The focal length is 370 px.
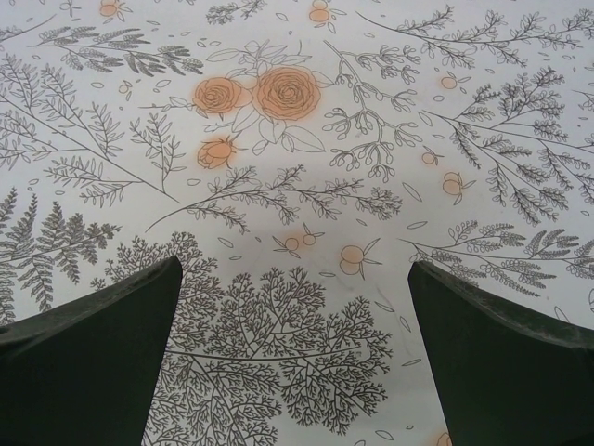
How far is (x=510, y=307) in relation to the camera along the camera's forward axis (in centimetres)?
9.6

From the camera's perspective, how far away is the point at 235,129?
20.7 centimetres

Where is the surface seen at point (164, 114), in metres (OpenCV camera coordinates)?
(-0.078, -0.062, 0.210)

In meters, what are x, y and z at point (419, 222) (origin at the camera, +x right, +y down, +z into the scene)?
(0.062, 0.000, 0.187)

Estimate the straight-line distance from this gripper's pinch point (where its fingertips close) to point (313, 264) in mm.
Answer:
31

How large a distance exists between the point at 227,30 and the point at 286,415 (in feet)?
0.736

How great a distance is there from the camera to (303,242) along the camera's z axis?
0.183m

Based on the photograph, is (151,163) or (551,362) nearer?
(551,362)

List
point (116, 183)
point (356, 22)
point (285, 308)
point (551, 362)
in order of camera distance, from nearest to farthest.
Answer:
point (551, 362) < point (285, 308) < point (116, 183) < point (356, 22)

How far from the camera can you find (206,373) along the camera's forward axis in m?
0.162

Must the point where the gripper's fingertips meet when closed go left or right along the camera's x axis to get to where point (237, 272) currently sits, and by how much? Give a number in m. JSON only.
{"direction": "left", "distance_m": 0.028}

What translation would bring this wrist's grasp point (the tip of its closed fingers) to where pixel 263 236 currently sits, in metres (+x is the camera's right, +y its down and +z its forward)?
(-0.016, -0.012, 0.035)

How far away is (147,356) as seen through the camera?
0.386ft

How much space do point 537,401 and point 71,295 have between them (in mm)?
187

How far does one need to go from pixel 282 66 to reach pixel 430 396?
19.5 centimetres

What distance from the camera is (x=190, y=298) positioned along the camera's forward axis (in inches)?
6.83

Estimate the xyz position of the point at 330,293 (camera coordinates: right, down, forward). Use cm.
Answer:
(1.5, 3.4, 17.4)

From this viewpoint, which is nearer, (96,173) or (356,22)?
(96,173)

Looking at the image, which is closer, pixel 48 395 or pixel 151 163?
pixel 48 395

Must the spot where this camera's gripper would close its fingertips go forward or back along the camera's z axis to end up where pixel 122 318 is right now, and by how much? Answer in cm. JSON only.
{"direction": "back", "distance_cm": 4.8}

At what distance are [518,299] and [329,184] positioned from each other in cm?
10.7

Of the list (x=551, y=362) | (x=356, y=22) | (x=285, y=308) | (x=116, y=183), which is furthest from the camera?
(x=356, y=22)

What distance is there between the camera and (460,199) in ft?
0.628

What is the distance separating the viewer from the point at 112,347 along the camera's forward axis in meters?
0.096

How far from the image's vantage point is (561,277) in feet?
0.580

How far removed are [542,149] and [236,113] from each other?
0.571 feet
